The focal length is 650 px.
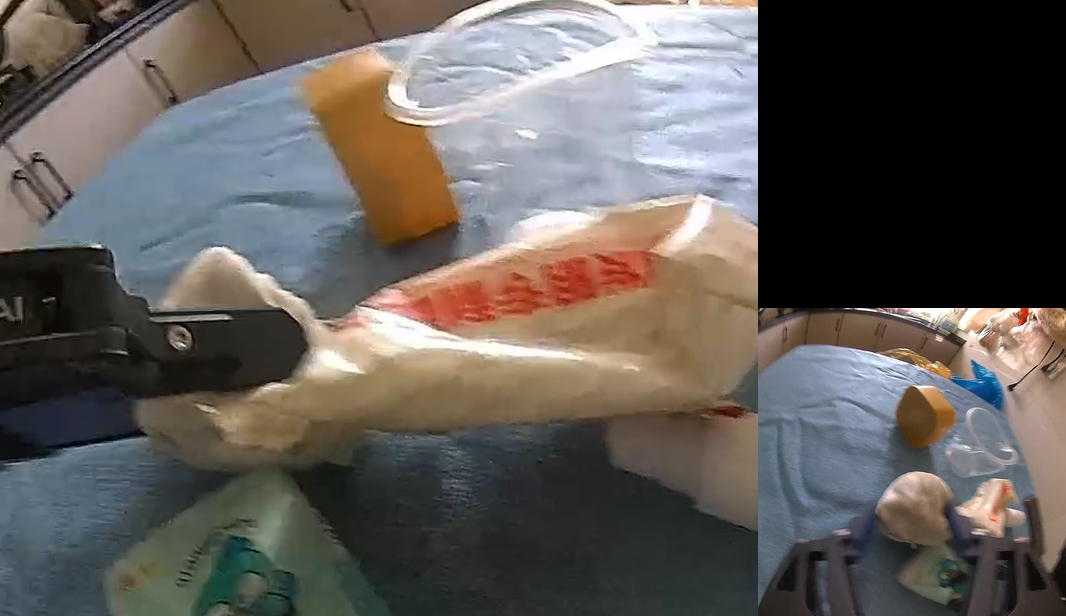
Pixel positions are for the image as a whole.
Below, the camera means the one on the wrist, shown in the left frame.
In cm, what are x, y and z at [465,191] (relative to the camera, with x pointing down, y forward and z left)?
(-4.6, 25.0, -3.4)

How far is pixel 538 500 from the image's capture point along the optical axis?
0.14 metres

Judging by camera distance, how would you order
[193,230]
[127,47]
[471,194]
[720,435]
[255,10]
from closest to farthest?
[720,435] → [471,194] → [193,230] → [127,47] → [255,10]

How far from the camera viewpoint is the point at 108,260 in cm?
9.7

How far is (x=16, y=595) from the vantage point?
0.550 ft

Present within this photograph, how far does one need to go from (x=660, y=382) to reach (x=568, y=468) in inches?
1.60

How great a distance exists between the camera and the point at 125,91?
1.27m

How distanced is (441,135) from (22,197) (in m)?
1.01

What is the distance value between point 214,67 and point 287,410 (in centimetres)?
158.7

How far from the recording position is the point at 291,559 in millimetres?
123

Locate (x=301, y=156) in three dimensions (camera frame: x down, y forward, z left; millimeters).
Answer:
(-84, 344, 39)

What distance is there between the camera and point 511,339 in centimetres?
11.7

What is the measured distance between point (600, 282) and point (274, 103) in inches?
14.68

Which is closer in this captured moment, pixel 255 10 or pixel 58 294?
pixel 58 294

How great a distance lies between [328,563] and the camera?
4.71 inches

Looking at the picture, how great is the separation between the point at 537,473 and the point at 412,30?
1485mm

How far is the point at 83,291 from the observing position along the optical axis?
91mm

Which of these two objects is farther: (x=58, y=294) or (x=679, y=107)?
(x=679, y=107)

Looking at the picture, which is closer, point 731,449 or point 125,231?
point 731,449

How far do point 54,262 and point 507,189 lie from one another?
18.4 centimetres

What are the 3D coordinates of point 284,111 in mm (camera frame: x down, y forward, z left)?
(-135, 419, 58)

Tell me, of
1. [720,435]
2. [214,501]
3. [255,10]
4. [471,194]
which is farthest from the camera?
[255,10]

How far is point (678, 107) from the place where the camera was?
0.840ft
